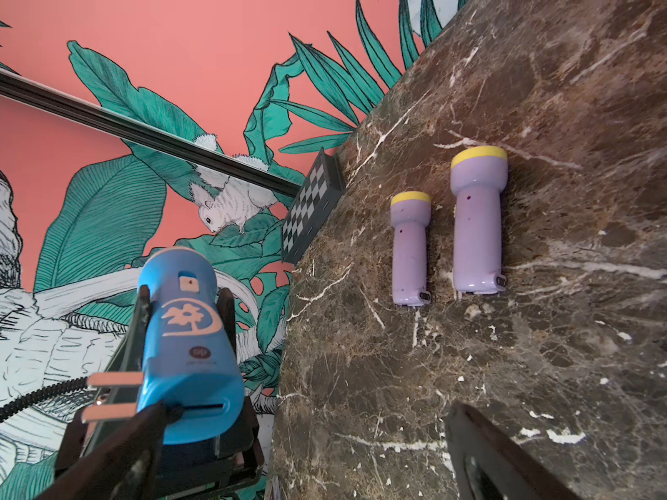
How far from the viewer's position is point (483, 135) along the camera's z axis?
318mm

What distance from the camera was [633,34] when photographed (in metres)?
0.230

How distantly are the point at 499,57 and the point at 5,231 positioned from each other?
850mm

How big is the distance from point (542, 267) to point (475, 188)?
79 millimetres

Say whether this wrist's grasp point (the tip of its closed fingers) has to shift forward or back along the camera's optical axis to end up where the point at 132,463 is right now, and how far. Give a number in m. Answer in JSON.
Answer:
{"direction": "back", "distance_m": 0.023}

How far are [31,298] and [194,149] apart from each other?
1.490 feet

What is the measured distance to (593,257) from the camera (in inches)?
8.43

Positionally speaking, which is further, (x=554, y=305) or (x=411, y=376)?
(x=411, y=376)

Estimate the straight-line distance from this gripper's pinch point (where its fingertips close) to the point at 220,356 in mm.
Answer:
38

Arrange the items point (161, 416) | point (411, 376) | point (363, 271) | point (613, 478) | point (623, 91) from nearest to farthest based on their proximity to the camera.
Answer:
point (161, 416)
point (613, 478)
point (623, 91)
point (411, 376)
point (363, 271)

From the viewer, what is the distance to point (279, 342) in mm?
715

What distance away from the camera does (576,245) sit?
225mm

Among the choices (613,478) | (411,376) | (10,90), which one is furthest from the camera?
(10,90)

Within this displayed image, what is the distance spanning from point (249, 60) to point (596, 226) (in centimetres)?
54.3

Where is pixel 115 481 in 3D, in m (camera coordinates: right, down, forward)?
(-0.055, 0.055, 0.064)

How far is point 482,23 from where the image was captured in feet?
1.175

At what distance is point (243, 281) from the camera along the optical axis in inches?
27.73

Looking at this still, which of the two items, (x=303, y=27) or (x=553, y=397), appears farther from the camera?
(x=303, y=27)

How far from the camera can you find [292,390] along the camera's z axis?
0.566m

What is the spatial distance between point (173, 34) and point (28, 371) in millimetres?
626

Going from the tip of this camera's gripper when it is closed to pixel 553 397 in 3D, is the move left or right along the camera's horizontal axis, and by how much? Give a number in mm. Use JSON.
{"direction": "right", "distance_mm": 163}

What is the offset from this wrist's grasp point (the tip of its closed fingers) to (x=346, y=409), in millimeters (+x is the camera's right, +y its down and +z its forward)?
(26, 162, 309)

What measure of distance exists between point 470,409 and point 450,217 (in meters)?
0.269

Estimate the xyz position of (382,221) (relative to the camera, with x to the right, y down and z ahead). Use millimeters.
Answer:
(72, -39, 436)

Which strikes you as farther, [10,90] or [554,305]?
[10,90]

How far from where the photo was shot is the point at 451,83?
37.9cm

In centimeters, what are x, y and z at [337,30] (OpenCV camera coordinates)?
(0.4, -32.9, 46.1)
